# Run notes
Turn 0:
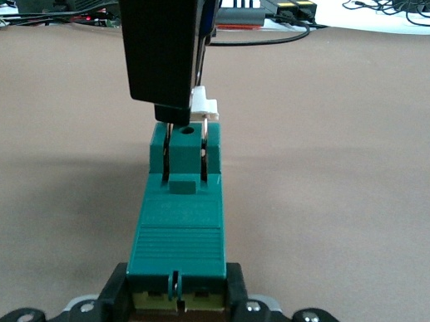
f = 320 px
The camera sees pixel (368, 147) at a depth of 273mm.
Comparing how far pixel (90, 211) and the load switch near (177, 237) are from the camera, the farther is pixel (90, 211).
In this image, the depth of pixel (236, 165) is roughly 249mm.
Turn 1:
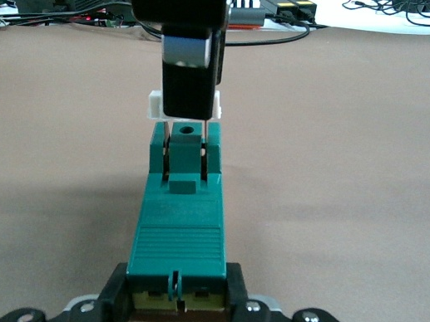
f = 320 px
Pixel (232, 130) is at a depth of 292mm.
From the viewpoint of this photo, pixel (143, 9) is 129mm away.
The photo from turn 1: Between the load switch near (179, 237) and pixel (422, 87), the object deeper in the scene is pixel (422, 87).
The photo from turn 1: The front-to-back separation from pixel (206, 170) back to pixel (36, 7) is 438mm.
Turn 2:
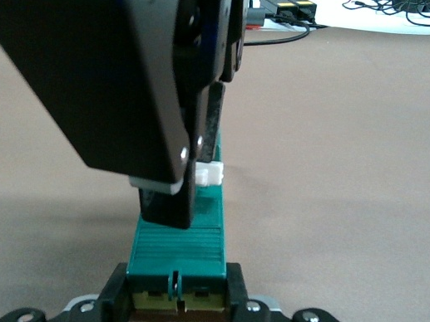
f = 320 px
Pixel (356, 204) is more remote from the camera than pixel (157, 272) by 80mm.
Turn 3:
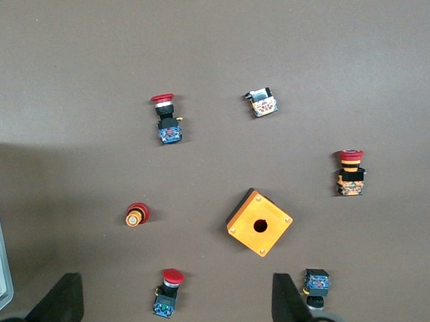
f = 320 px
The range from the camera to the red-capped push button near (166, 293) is 554mm.
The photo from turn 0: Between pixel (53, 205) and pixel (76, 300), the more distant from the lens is pixel (53, 205).
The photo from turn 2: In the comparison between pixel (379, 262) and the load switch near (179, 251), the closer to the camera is the load switch near (179, 251).
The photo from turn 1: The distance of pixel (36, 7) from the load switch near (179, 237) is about 669mm.
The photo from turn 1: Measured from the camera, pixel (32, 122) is 299mm away.
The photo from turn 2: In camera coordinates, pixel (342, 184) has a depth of 232mm.
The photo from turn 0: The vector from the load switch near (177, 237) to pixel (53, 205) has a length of 107mm.
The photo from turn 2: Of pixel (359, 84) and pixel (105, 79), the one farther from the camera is pixel (359, 84).
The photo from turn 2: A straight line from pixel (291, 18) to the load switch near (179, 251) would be 588mm long.
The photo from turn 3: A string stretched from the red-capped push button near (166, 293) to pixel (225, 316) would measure 120mm.
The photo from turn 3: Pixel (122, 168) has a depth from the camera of 547mm.
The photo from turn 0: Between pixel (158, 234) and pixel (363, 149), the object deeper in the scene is pixel (363, 149).
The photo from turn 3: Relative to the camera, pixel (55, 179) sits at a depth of 545mm.
